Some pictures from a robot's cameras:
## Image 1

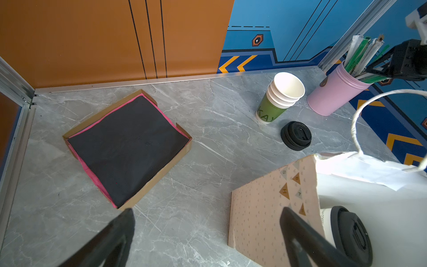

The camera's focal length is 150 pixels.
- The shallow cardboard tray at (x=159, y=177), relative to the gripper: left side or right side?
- left
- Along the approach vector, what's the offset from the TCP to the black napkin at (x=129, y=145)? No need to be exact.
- roughly 24cm
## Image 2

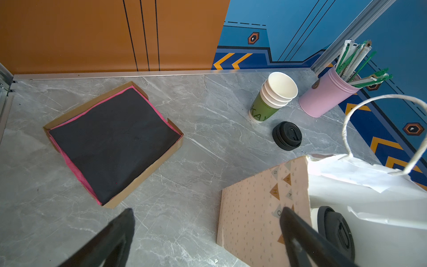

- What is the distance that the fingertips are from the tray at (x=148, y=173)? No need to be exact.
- roughly 27cm
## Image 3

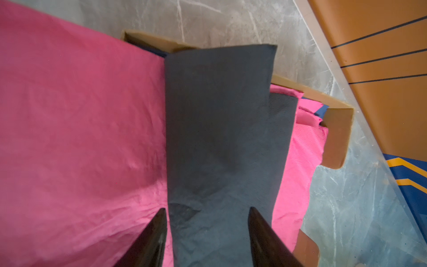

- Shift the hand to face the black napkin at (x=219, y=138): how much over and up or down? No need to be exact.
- right 1cm, up 4cm
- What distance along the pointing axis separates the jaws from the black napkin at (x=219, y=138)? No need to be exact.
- roughly 3cm
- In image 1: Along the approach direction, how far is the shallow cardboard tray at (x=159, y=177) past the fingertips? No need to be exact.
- roughly 20cm
